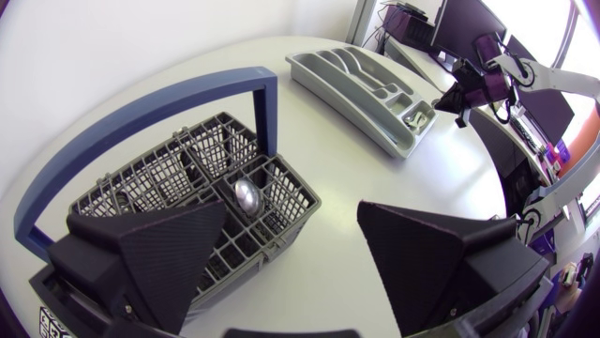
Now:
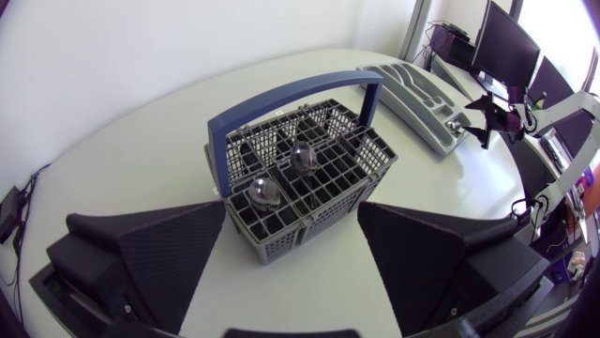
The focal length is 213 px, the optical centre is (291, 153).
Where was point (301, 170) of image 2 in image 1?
hidden
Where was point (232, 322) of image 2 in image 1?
out of view
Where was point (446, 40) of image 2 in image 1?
[401, 21]
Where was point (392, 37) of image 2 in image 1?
[337, 20]
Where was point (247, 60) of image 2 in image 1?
[163, 63]
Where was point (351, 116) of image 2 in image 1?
[249, 137]
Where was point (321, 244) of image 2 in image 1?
[233, 307]
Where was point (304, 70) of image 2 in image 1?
[225, 67]
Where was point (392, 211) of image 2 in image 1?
on the gripper
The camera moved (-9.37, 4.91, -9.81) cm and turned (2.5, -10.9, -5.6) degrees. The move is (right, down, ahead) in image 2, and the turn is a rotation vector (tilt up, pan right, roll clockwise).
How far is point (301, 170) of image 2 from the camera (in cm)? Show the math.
Same point in image 1: hidden, so can't triangulate
Estimated depth ~ 22.6 cm
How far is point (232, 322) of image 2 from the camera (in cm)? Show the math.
Same point in image 1: out of view, so can't triangulate
Estimated depth ~ 21.2 cm
